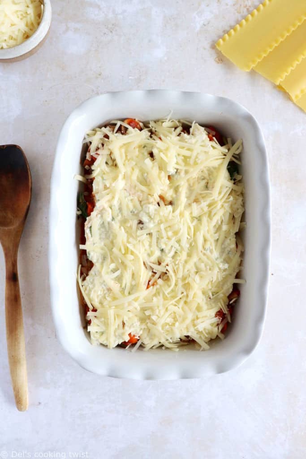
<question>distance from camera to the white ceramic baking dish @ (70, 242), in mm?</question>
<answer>Close to 756 millimetres.</answer>
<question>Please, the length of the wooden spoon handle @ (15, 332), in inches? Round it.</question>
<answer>It's 8 inches long.</answer>
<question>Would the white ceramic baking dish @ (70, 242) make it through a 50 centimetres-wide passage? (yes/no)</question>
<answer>yes</answer>
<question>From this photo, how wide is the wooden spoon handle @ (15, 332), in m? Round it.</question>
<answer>Around 0.02 metres across.</answer>
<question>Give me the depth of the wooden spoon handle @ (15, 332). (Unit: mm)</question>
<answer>That's 807 millimetres.</answer>
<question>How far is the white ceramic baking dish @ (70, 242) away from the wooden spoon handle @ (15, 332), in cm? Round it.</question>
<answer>14 centimetres or so.</answer>
